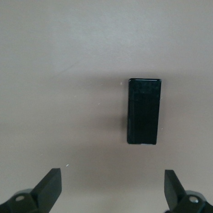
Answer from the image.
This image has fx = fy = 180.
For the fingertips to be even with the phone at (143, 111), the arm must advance 238 mm.
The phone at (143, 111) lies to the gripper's right.
